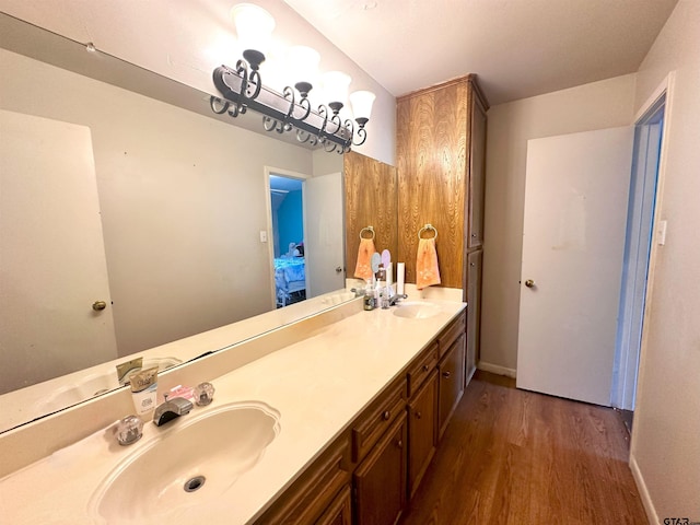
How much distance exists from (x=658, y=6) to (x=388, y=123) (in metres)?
1.47

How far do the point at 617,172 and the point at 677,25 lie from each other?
888 millimetres

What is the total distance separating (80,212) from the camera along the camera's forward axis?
2.64 feet

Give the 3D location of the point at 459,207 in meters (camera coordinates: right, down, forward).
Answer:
(0.81, -0.41, 2.14)

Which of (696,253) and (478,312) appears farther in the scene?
(478,312)

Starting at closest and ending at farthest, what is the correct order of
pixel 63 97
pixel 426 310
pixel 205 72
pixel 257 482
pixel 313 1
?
pixel 257 482, pixel 63 97, pixel 205 72, pixel 313 1, pixel 426 310

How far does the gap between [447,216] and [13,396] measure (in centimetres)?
226

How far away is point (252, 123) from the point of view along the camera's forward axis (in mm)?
1243

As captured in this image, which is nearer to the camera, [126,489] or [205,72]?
[126,489]

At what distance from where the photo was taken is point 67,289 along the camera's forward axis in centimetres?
80

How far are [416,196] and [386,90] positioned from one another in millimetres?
821

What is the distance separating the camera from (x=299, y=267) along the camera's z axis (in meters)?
1.54

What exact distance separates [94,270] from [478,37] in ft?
6.81

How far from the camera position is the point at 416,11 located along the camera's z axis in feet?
4.60

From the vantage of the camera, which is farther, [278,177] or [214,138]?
[278,177]

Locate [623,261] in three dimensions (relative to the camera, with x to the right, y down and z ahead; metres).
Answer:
(1.95, 0.00, 2.06)

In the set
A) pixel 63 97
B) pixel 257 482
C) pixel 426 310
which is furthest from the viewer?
pixel 426 310

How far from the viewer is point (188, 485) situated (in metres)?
0.80

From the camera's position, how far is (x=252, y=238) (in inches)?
49.8

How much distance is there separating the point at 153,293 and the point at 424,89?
222cm

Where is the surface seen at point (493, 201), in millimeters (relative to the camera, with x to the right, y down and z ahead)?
(1303, -550, 2621)

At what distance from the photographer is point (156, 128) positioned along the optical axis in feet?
3.15

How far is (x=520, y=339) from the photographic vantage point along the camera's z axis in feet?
7.91
